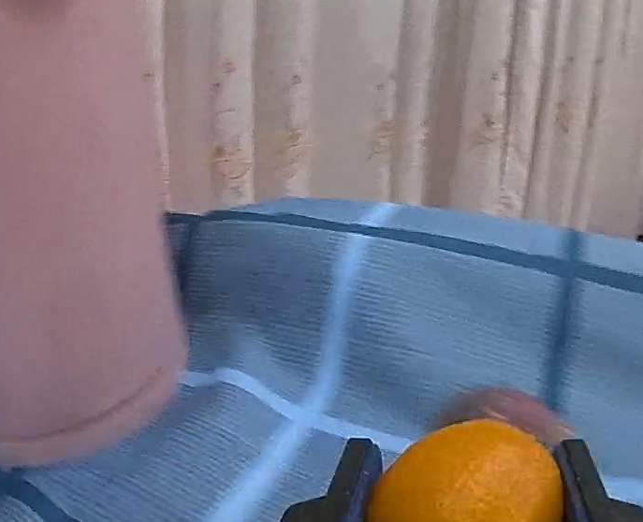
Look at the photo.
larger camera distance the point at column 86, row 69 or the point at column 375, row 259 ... the point at column 375, row 259
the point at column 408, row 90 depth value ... 117 centimeters
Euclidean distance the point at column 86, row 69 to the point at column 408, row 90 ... 106 centimeters
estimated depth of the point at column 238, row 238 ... 31 centimeters
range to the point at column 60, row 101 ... 19 centimeters
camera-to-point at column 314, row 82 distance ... 107 centimeters
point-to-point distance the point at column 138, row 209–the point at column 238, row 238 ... 8 centimeters
